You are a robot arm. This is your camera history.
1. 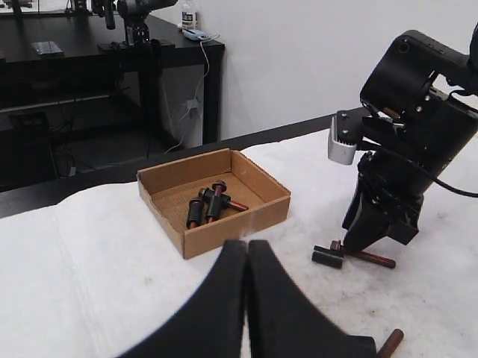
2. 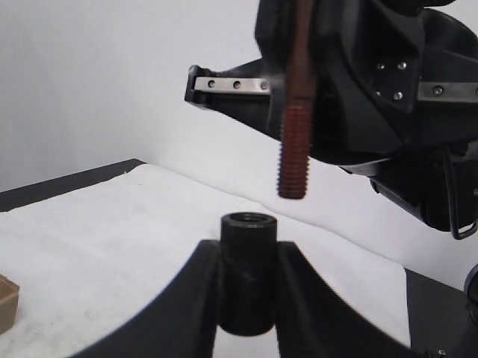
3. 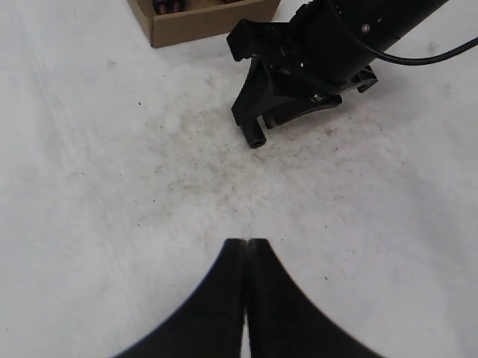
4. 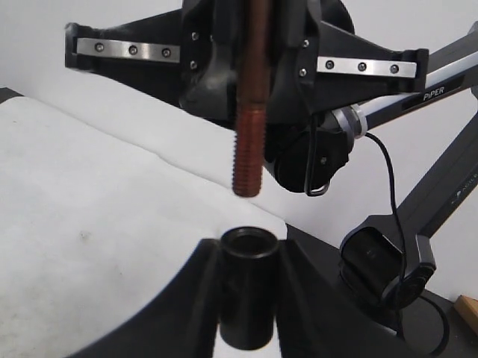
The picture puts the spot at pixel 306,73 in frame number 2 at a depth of 10.6 centimeters.
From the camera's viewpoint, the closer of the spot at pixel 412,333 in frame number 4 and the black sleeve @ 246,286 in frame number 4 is the black sleeve @ 246,286 in frame number 4.
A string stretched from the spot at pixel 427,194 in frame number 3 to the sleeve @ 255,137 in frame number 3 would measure 18.9 centimeters.
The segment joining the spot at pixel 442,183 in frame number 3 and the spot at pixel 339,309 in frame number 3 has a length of 18.6 centimeters.
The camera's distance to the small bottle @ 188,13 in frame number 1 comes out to 159.1 centimeters.
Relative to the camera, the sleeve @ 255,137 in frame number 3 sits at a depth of 34.9 centimeters.
